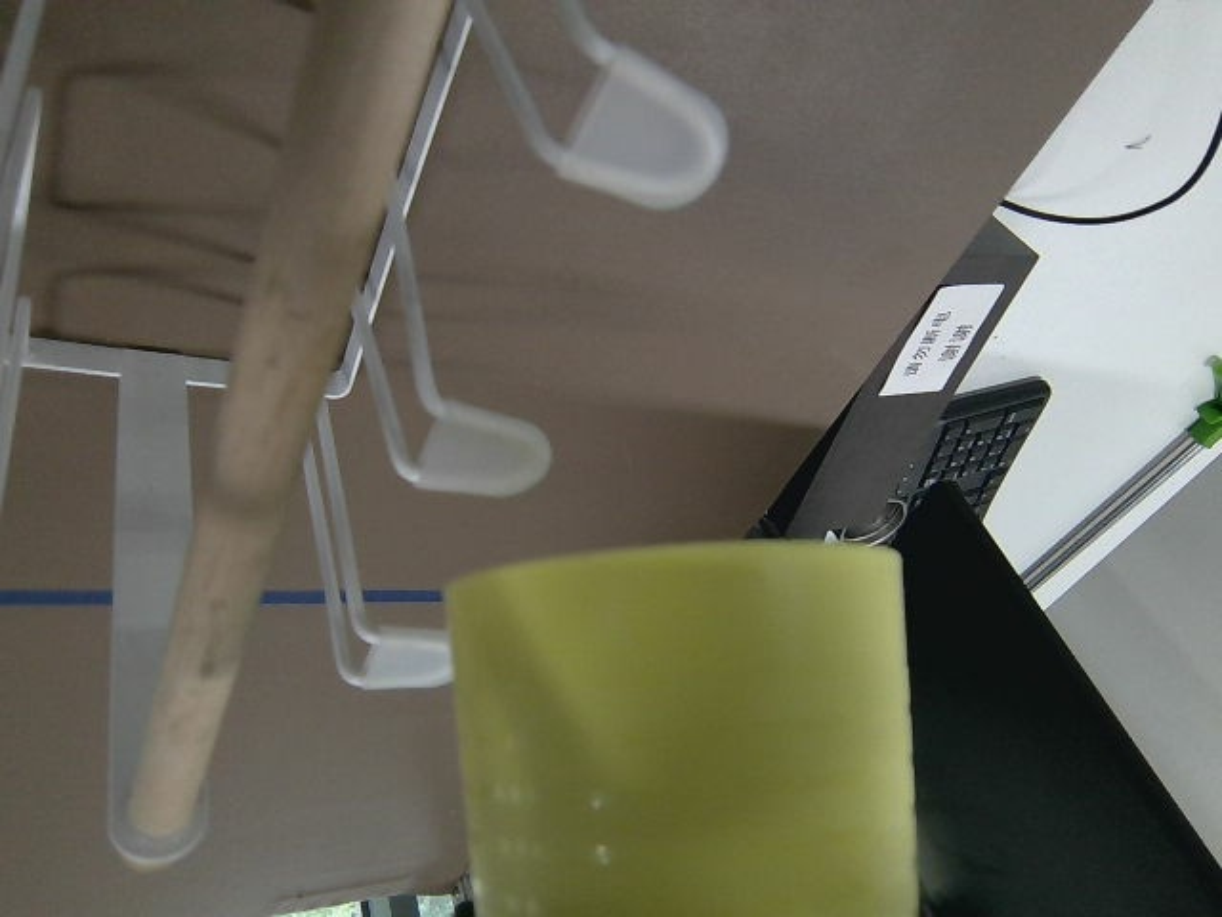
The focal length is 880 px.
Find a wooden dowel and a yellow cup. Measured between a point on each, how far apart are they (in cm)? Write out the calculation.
Wooden dowel: pixel (375, 46), depth ≈ 9.5 cm
Yellow cup: pixel (684, 730), depth ≈ 10.2 cm
Difference across the image ≈ 8.3 cm
Depth difference = 10.2 − 9.5 = 0.7 cm
Distance = √(difference across the image² + depth difference²) = √(8.3² + 0.7²) = 8.3 cm
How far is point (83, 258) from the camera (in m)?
0.275
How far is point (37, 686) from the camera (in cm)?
40.6
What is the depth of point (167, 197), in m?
0.271
